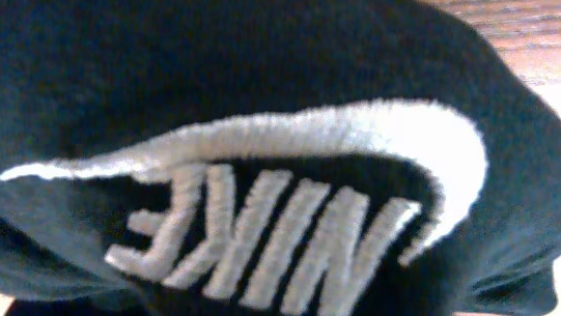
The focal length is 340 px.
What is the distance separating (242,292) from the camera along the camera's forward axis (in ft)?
0.187

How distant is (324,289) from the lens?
0.057 metres

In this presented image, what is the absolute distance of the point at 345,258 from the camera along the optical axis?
2.28 inches

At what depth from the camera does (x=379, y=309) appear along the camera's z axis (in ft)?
0.188
